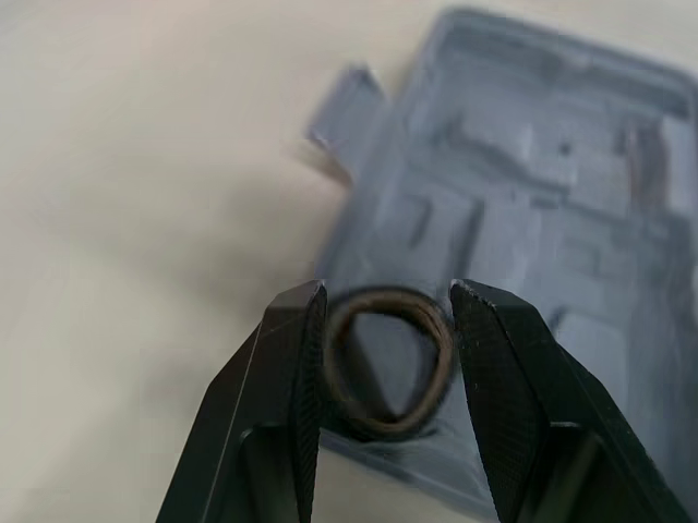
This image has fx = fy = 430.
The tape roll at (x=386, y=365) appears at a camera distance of 11.8 cm.
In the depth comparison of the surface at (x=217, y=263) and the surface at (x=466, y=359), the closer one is the surface at (x=466, y=359).
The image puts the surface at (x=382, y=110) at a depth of 15.7 cm.
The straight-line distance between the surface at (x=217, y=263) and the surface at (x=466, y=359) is 8.3 cm.
